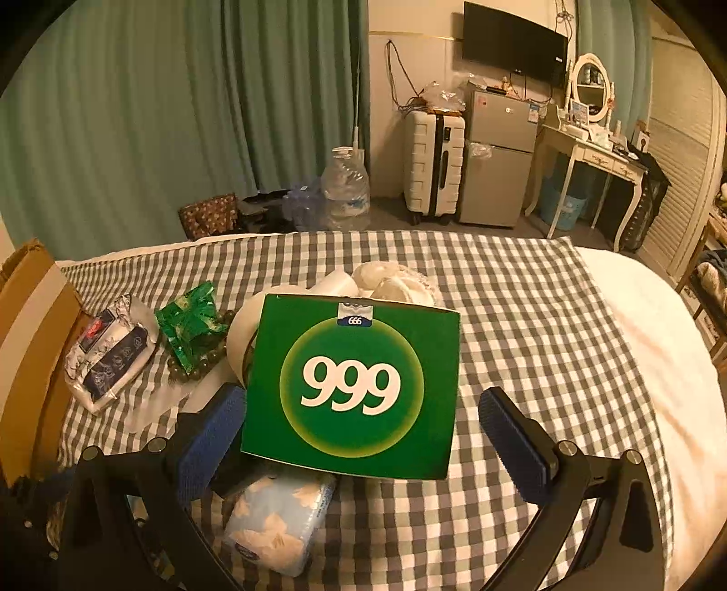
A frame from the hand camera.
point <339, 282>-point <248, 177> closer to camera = point <339, 282>
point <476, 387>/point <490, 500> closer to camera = point <490, 500>
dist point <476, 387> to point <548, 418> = 71 millimeters
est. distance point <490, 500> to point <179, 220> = 1588 millimeters
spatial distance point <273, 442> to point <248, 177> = 2049 millimeters
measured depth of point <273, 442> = 117 millimeters
